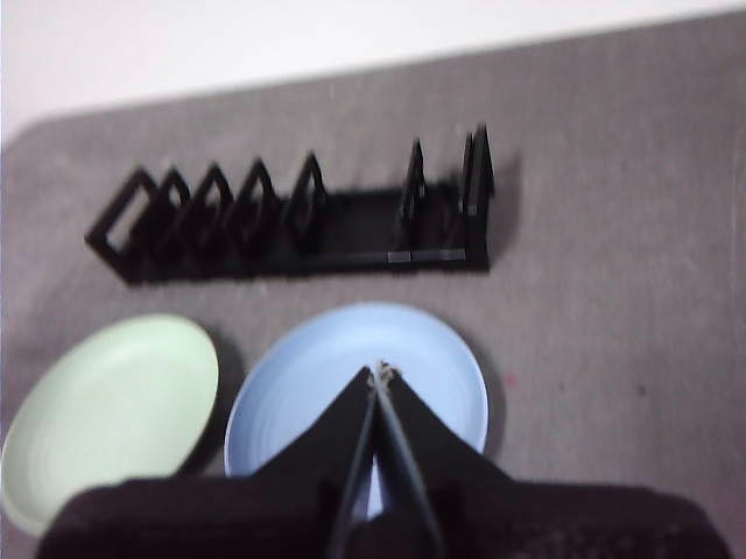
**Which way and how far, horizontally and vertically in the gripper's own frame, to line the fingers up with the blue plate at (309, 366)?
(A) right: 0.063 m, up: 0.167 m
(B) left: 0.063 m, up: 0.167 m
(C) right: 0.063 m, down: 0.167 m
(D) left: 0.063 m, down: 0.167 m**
(D) left: 0.063 m, down: 0.167 m

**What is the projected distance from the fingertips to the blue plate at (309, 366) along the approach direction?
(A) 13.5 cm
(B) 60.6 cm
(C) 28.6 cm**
(C) 28.6 cm

